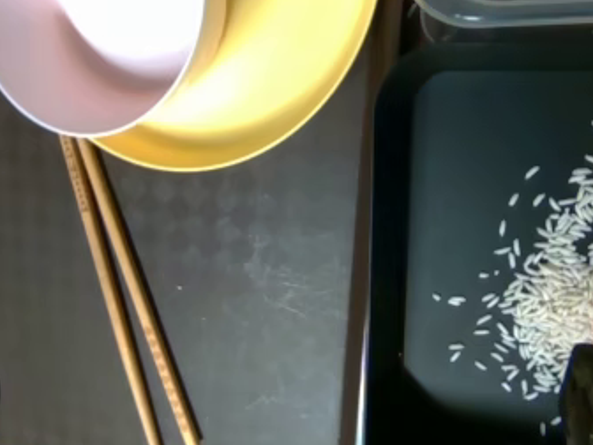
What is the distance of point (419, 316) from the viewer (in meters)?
0.27

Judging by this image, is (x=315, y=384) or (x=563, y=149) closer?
(x=563, y=149)

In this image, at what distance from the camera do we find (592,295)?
0.773 feet

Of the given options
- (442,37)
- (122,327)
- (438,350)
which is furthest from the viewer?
(122,327)

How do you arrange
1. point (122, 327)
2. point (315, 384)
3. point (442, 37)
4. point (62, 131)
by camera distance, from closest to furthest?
point (442, 37) → point (62, 131) → point (315, 384) → point (122, 327)

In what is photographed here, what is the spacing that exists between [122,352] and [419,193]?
18.4 cm

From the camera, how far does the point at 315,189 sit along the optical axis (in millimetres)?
265

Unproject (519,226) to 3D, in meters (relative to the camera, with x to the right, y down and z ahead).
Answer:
(0.093, 0.002, 0.243)

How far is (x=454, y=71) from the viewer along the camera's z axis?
234 millimetres

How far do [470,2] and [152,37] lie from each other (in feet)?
0.59

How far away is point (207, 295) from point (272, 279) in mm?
38

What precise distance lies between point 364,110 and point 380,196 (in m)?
0.04

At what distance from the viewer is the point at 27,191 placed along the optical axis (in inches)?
12.50

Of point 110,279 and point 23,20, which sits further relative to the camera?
point 110,279

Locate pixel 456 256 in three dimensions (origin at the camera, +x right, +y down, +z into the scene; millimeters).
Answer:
(69, 15, 254)

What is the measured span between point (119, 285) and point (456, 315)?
176 mm

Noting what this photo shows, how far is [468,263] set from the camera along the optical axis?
25.3cm

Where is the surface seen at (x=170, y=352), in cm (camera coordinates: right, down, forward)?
(-6.9, 7.0, 31.3)

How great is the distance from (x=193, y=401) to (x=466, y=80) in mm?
217

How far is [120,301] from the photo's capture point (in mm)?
313

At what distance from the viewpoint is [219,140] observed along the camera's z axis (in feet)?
0.88

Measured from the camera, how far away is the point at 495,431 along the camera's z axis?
269 mm

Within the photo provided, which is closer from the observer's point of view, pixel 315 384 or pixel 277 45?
pixel 277 45
